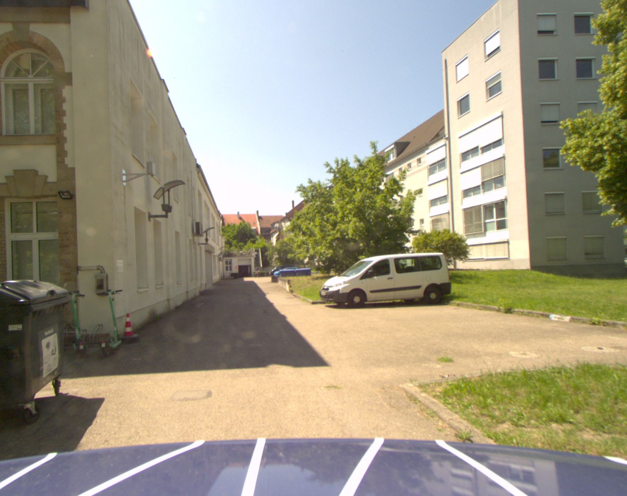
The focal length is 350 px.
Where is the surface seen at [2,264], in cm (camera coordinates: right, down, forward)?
(-700, 36, 685)

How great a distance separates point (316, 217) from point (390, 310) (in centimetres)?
1179

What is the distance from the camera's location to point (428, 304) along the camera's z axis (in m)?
13.6

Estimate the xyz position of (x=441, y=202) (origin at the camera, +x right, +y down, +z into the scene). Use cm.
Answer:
(1148, -413, 3484)

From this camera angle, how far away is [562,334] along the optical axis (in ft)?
26.3

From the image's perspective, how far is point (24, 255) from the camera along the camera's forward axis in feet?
24.2

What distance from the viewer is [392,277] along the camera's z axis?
43.7 feet

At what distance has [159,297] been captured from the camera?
11.1 metres

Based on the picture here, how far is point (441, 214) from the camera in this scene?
34531mm

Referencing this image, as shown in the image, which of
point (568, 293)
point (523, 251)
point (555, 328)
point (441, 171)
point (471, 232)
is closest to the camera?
point (555, 328)

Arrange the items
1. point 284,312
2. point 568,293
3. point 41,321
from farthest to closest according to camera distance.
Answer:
1. point 568,293
2. point 284,312
3. point 41,321

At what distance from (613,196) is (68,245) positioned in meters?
16.7

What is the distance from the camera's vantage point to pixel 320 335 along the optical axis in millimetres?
8280

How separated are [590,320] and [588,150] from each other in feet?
21.3

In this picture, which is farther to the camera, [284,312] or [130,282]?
[284,312]

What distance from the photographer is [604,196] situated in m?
13.5

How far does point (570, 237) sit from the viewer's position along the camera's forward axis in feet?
87.4

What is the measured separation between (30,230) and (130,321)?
321 cm

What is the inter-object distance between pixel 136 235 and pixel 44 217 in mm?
2487

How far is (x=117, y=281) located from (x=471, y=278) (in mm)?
18718

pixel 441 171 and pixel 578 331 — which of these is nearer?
pixel 578 331

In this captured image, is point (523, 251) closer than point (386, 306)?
No

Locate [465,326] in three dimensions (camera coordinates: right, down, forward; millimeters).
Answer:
(3670, 1979, 9267)
